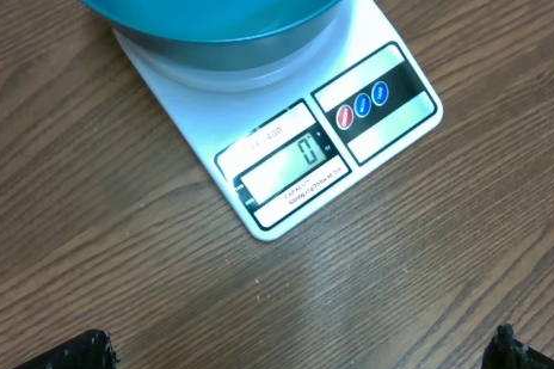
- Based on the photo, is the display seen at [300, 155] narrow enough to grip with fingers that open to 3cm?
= Yes
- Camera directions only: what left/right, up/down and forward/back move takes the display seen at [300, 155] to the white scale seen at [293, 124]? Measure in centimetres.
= 0.4 left / 1.9 up / 0.1 back
